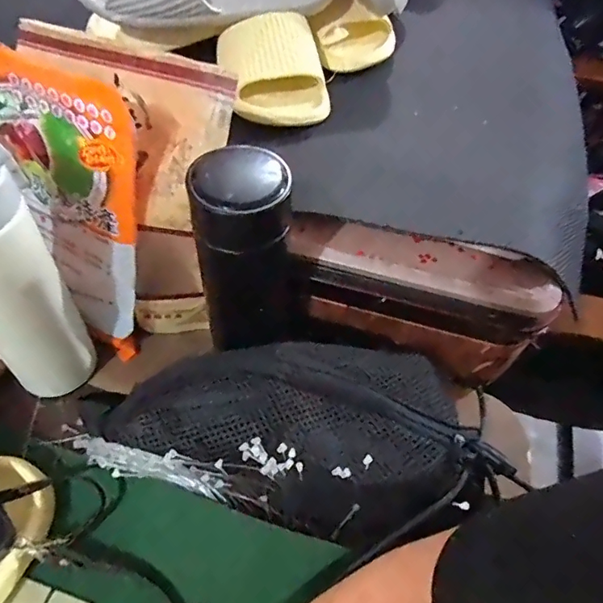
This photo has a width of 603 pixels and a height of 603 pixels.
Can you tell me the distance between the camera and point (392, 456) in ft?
1.037

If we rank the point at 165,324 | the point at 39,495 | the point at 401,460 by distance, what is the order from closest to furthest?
1. the point at 401,460
2. the point at 39,495
3. the point at 165,324

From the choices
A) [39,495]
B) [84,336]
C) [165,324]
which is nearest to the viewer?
[39,495]

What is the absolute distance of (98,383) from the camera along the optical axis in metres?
0.424

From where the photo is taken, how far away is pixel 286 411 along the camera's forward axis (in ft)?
1.051

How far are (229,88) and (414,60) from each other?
321 mm

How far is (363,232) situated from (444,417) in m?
0.153

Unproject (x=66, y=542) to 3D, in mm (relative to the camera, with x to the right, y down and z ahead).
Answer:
(-157, 160, 331)

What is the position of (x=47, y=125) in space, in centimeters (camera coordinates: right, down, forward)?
(-17.4, -12.1, 32.8)

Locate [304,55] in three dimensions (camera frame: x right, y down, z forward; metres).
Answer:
(0.003, -0.244, 0.469)

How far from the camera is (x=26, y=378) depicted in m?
0.395

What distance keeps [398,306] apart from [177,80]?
0.781 ft

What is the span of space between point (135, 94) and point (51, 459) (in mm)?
279

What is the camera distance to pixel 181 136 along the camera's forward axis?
1.091ft

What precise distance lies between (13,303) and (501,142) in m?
0.472

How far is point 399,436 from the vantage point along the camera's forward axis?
12.64 inches

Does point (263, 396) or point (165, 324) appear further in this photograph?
point (165, 324)

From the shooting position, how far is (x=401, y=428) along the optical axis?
323mm

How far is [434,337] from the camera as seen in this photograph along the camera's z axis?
415 millimetres

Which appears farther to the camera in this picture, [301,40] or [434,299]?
[301,40]

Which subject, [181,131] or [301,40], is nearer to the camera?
[181,131]

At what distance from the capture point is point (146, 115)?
337mm

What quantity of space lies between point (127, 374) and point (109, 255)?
11.7 cm
